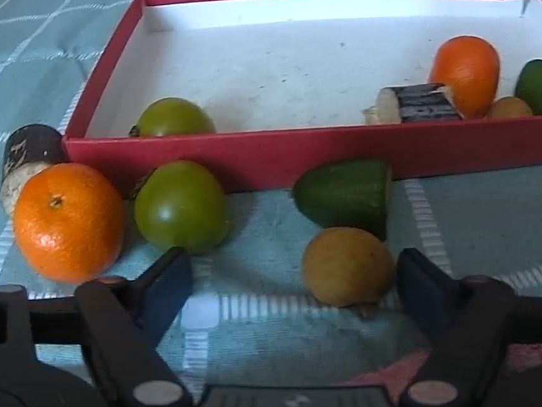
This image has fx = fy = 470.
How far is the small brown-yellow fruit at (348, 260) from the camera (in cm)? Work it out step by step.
Physical size ~ 2.4 cm
Edge pixels: (348, 227), (348, 305)
Size in pixels = 305 - 227 = 78 px
Distance from the camera = focal length * physical size / size in pixels = 470 * 2.4 / 78 = 14.5 cm
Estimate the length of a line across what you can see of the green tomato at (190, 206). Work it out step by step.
Physical size ~ 3.3 cm
Edge pixels: (134, 215), (226, 202)
Size in pixels = sqrt((226 - 134)**2 + (215 - 202)**2) = 93 px
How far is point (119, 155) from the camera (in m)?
0.167
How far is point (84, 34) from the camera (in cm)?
32.7
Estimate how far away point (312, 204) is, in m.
0.165
